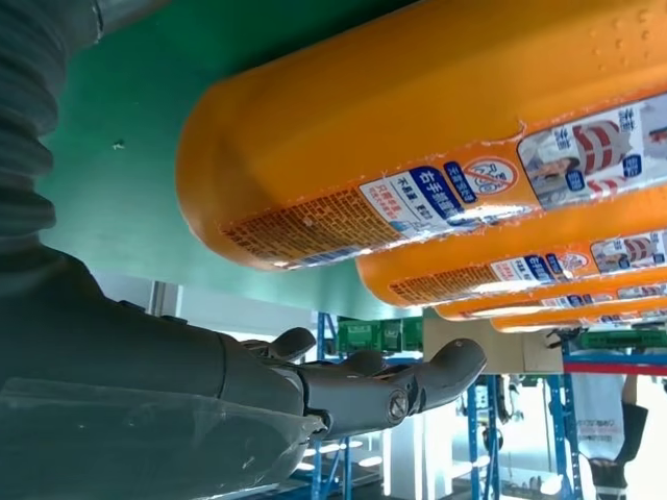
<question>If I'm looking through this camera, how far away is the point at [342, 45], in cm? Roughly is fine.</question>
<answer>14 cm</answer>
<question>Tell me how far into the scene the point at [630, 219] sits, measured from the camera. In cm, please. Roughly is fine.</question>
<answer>18 cm</answer>
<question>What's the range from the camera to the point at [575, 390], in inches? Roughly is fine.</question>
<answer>103 in</answer>
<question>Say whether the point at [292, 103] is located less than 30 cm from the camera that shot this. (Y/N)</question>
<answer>Y</answer>
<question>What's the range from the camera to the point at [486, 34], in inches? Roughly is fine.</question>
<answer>4 in</answer>
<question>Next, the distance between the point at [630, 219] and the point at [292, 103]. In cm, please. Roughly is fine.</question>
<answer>15 cm</answer>
